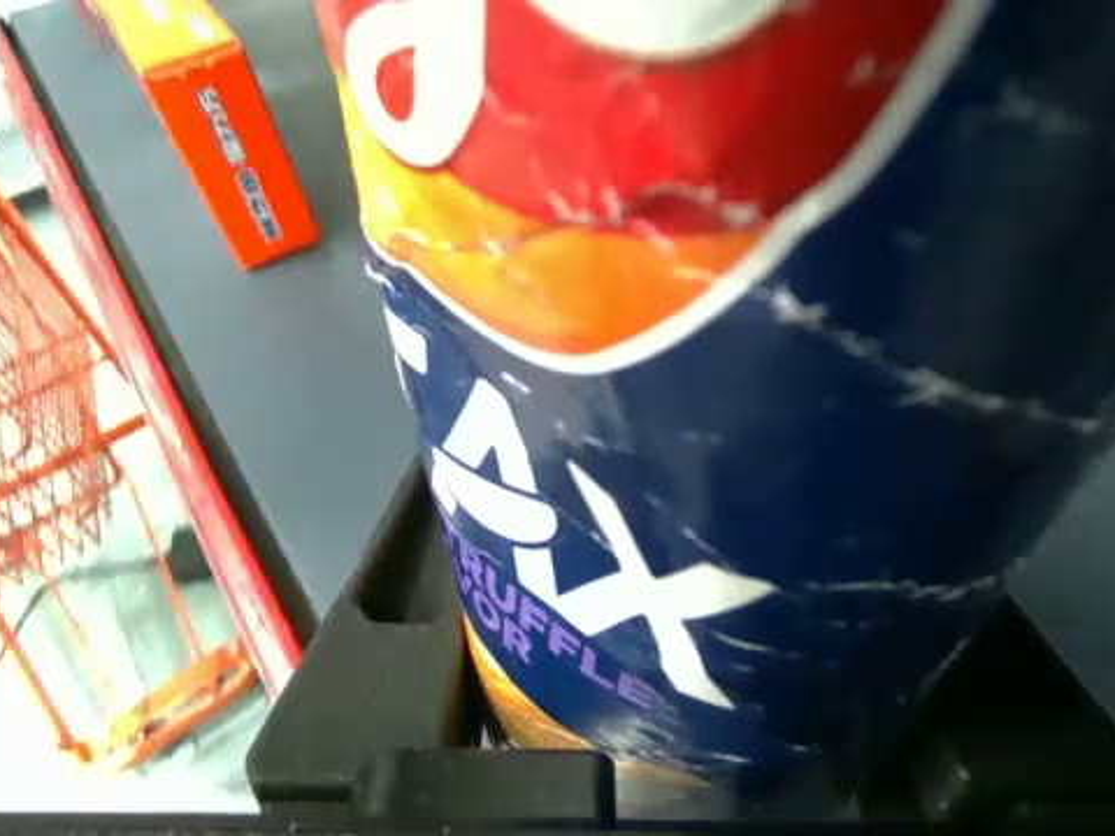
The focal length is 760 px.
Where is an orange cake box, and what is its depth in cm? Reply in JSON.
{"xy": [177, 42], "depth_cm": 30.1}
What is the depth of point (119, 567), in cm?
124.4
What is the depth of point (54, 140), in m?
0.512
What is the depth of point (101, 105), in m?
0.542
